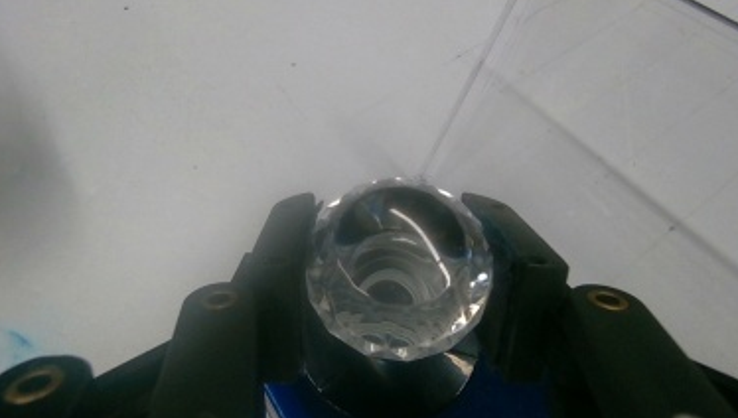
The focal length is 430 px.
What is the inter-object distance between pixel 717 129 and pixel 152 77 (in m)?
0.263

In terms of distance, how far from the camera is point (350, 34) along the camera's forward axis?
0.746 ft

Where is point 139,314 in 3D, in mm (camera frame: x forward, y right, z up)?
(151, -84, -38)

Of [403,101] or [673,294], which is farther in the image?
[403,101]

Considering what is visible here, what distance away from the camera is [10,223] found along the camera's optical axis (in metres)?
0.172

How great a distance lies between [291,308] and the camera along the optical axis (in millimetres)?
76

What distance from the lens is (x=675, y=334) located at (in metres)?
0.146

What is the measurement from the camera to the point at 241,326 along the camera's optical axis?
64 millimetres

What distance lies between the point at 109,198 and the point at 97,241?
21mm

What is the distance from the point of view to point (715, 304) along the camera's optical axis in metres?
0.151

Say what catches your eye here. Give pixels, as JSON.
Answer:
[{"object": "faceted clear knob", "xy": [399, 269]}]

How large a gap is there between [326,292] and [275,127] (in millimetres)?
133

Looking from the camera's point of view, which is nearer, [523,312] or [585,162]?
[523,312]

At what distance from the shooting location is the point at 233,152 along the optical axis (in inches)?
7.41

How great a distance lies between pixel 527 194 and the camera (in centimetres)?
17.5

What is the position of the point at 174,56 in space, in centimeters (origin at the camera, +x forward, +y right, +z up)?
(22.1, -10.2, 8.0)

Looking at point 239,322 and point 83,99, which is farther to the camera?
point 83,99

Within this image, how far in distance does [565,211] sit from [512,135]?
4.2cm
